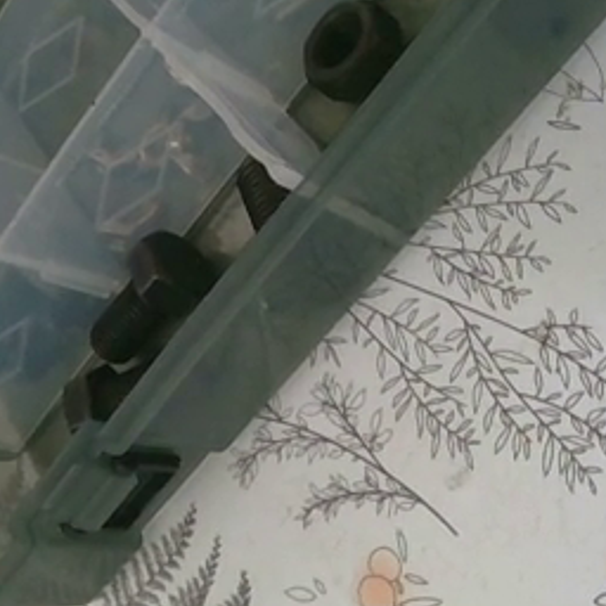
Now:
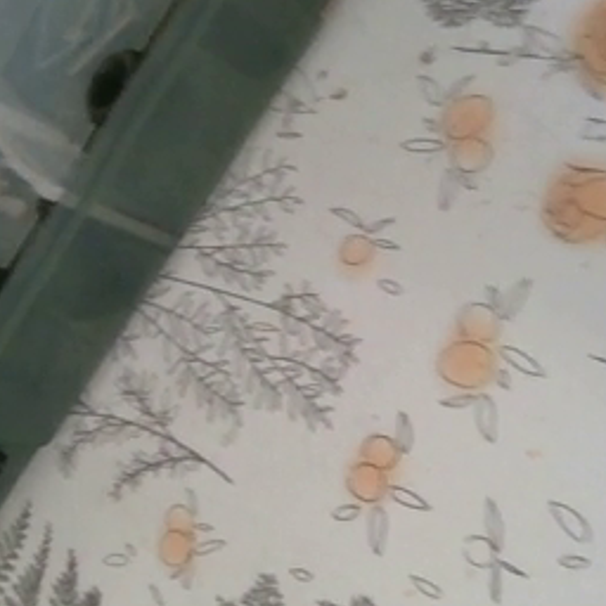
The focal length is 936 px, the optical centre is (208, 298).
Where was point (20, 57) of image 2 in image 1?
[238, 1]
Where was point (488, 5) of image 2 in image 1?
out of view
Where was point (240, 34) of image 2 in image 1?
[539, 1]
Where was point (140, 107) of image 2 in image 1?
[411, 85]
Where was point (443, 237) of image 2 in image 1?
out of view
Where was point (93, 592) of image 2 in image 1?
out of view
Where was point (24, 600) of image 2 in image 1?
out of view
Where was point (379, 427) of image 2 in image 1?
out of view
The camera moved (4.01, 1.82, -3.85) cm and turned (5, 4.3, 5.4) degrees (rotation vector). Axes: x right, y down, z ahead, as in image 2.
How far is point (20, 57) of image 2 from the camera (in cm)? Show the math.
Same point in image 1: (238, 1)
Lens distortion: small
Without the rotation = (238, 1) rotated by (-5, -4.3, -5.4) degrees = (144, 90)
Parallax in x = 144 - 20 = 124 px
Pixels from centre = 144 - 208 = -64 px
Depth = (focal length * move right - pixels from centre * move ahead) / parallax = (936 * 4.01 - (-64) * (-3.85)) / 124 = (3753.36 - 246.4) / 124 = 3506.96 / 124 = 28.3 cm
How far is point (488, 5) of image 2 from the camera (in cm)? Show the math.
Same point in image 1: out of view, so can't triangulate
Depth ≈ 23.2 cm
